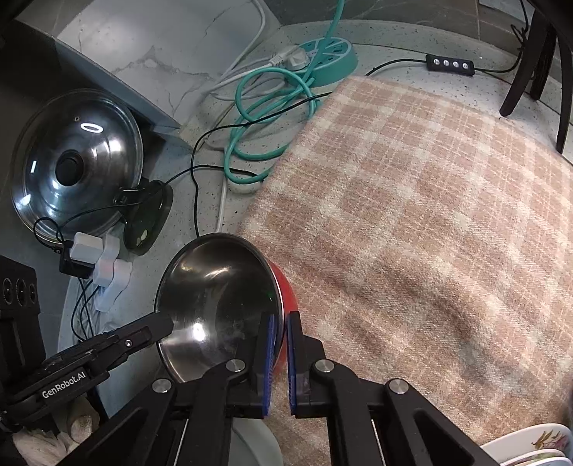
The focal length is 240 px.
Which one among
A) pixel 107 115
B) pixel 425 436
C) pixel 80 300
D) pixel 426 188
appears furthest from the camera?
pixel 80 300

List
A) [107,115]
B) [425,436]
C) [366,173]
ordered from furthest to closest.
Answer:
[107,115] → [366,173] → [425,436]

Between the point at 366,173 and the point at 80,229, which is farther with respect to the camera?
the point at 80,229

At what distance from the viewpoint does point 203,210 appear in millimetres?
300

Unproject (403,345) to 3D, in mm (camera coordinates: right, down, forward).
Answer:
(76, 70, 129)

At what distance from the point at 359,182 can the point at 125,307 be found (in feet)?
1.301

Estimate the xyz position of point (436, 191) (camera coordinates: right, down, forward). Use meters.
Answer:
(0.110, -0.033, 0.150)

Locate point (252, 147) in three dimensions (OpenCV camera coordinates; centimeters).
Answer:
(-4.3, -11.4, 29.9)

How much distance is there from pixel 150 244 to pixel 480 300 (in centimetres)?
40.6

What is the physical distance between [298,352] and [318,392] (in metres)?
0.020

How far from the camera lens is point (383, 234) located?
0.158 meters

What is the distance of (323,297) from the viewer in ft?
0.539

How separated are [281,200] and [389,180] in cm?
9.0

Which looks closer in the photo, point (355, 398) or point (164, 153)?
point (355, 398)

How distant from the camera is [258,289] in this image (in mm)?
165

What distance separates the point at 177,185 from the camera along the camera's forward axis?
0.353 metres

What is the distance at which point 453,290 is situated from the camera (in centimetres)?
12.1

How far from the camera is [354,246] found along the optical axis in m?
0.164

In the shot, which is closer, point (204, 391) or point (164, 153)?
point (204, 391)

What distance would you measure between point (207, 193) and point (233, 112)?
0.523 ft

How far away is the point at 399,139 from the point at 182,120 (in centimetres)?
31.5

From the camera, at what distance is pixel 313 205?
0.621 ft

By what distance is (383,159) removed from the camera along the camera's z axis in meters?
0.177
